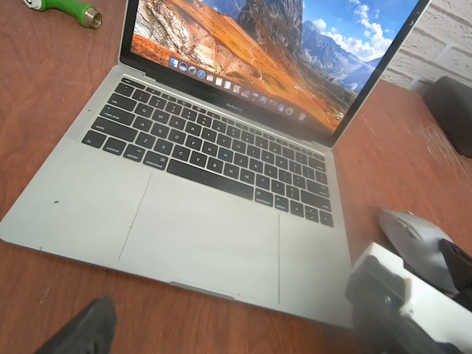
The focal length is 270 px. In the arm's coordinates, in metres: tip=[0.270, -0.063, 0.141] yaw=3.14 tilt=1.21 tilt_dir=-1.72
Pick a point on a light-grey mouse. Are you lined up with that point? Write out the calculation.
Light-grey mouse: pixel (409, 232)
Spot straight below the gripper: (169, 352)
Gap right in the picture ≈ 0.245 m
Gap up in the picture ≈ 0.106 m
Picture right, in the arm's axes = (cos(yaw), sin(yaw)) = (cos(3.14), sin(3.14)) = (-1.000, 0.002)
Picture up, in the arm's axes = (-sin(yaw), cos(yaw)) = (-0.002, -1.000)
Move = gap right × picture right + gap up × picture up = 0.245 × (-1.000, 0.002) + 0.106 × (-0.002, -1.000) = (-0.245, -0.106) m
Goal = tip + move = (0.270, -0.063) + (-0.245, -0.106) = (0.025, -0.169) m
Length of the move = √((-0.245)² + (-0.106)²) = 0.267 m
Lined up (within 0.02 m)? 0.267 ≥ 0.02, so no
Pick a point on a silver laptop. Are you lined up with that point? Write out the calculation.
Silver laptop: pixel (191, 229)
Spot straight below the gripper: (169, 352)
Gap right in the picture ≈ 0.005 m
Gap up in the picture ≈ 0.086 m
Picture right, in the arm's axes = (cos(yaw), sin(yaw)) = (cos(3.14), sin(3.14)) = (-1.000, 0.002)
Picture up, in the arm's axes = (-sin(yaw), cos(yaw)) = (-0.002, -1.000)
Move = gap right × picture right + gap up × picture up = 0.005 × (-1.000, 0.002) + 0.086 × (-0.002, -1.000) = (-0.005, -0.086) m
Goal = tip + move = (0.270, -0.063) + (-0.005, -0.086) = (0.265, -0.149) m
Length of the move = √((-0.005)² + (-0.086)²) = 0.086 m
Lined up (within 0.02 m)? 0.086 ≥ 0.02, so no
